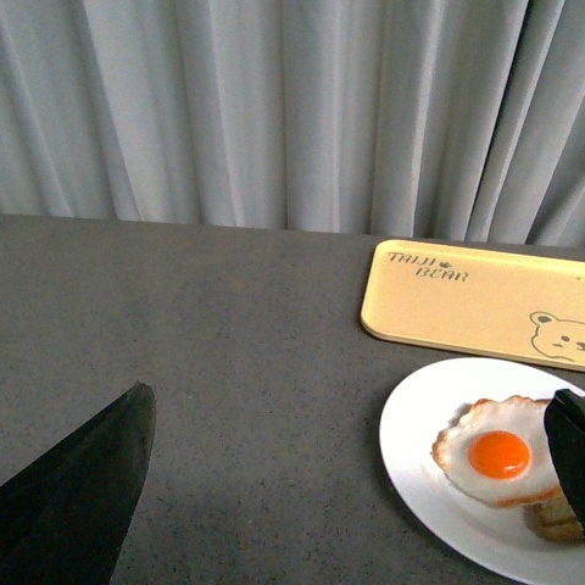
L/R of the egg at (494, 457) w.r.t. gripper: right
fingertips to the plate at (423, 405): 331 mm
remaining stroke from the gripper tips to the egg at (494, 457): 172 mm
